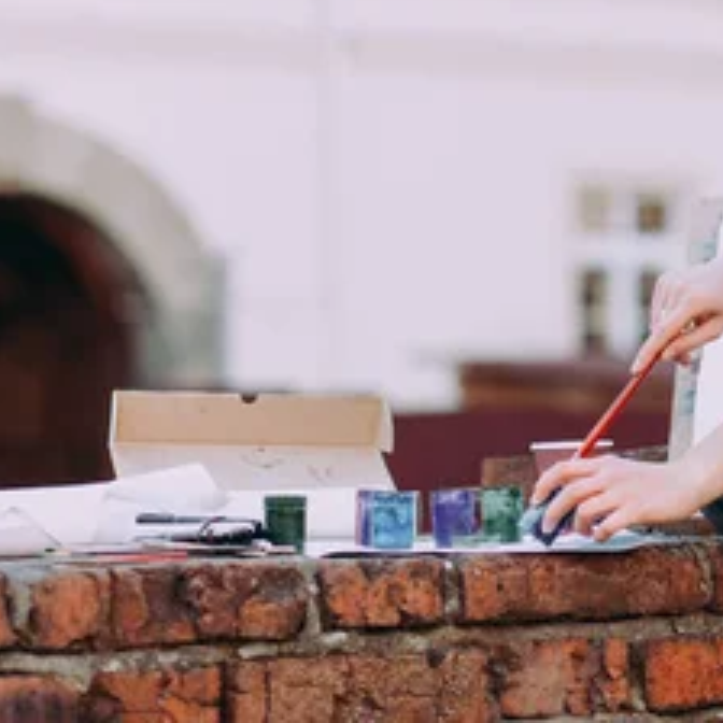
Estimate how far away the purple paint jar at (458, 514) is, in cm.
387.7
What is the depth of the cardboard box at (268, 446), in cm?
418.8
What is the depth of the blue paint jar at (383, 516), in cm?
376.0
